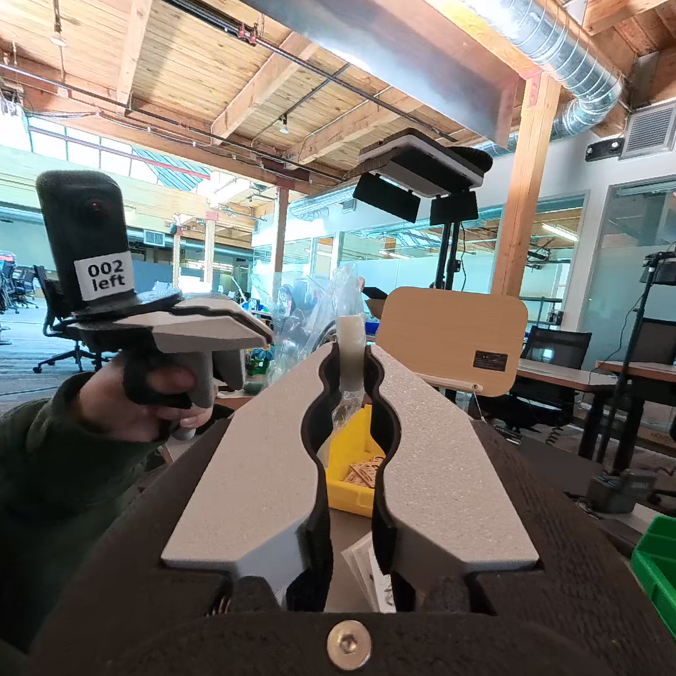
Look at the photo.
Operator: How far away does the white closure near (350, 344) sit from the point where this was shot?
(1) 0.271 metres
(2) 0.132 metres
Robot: (2) 0.132 metres
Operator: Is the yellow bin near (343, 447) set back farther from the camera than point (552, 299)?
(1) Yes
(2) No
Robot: (2) No
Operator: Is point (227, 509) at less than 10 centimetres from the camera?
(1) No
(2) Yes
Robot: (2) Yes
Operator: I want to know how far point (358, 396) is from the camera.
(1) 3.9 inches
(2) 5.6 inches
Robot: (2) 5.6 inches
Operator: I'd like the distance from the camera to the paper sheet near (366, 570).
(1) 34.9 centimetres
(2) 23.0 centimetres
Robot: (1) 34.9 centimetres
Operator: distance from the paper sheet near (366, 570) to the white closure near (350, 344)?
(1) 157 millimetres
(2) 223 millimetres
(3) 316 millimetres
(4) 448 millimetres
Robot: (3) 316 millimetres
